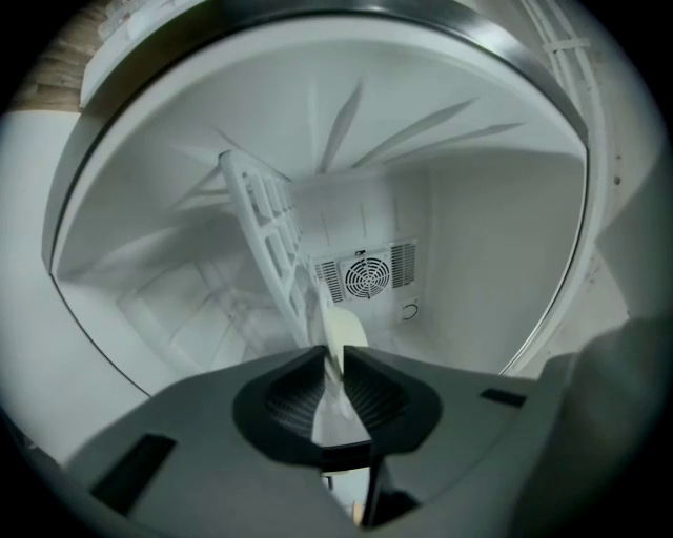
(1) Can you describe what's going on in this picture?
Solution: A dark gripper is reaching into the pale interior of what looks like a fridge, seen through a very wide, curved lens. A white slotted rack stands at an angle inside, and there are ventilation openings on the back wall. A bit of wood-look floor shows in the upper left corner.
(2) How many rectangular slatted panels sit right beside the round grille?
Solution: Two
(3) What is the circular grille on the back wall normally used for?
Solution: It lets air flow through while keeping things away from the fan behind it.
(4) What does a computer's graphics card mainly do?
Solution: It processes and renders the images that are shown on the screen.
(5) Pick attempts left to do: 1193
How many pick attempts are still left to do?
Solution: There are 1193 pick attempts left to do.
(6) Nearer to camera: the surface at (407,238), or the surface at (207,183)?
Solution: surface at (207,183)
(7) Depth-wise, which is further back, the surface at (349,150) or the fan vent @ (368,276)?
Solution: fan vent @ (368,276)
